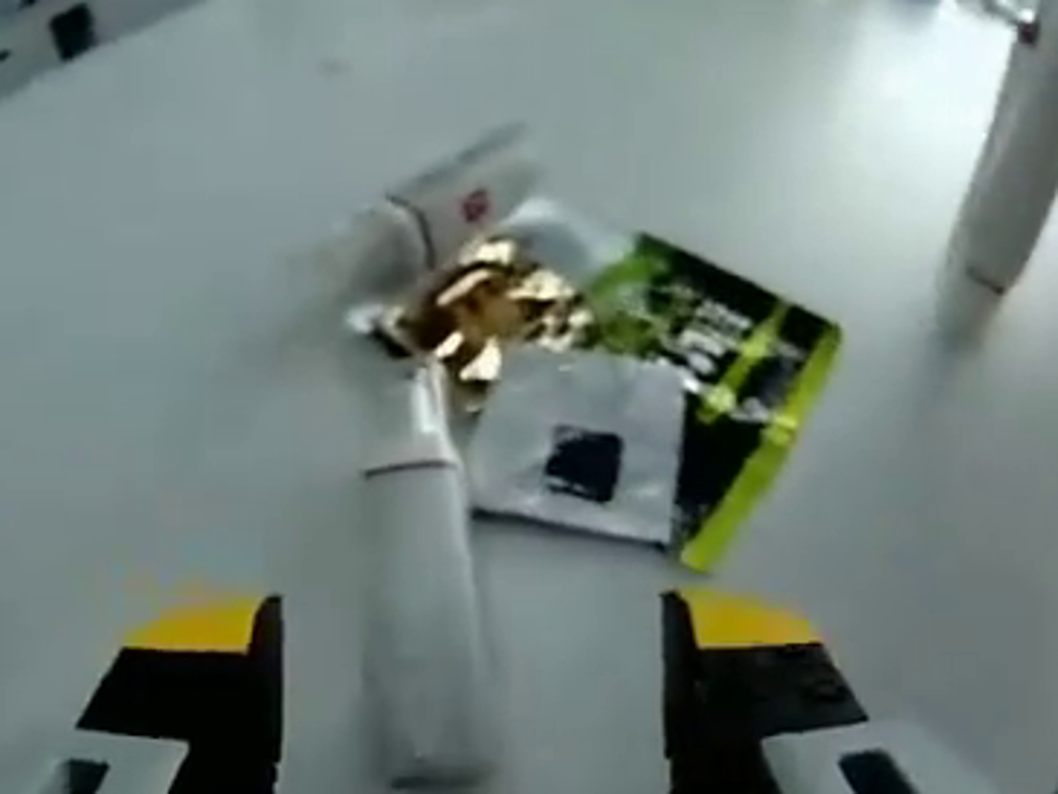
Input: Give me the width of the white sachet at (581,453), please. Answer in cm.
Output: 6.4 centimetres
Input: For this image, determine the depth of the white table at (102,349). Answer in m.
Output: 0.254 metres
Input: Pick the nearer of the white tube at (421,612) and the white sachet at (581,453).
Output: the white tube
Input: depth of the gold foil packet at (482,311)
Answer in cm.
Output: 23.3 centimetres
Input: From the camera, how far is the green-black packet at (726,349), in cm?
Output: 20.7 centimetres
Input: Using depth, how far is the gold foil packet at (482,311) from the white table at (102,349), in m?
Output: 0.176 metres
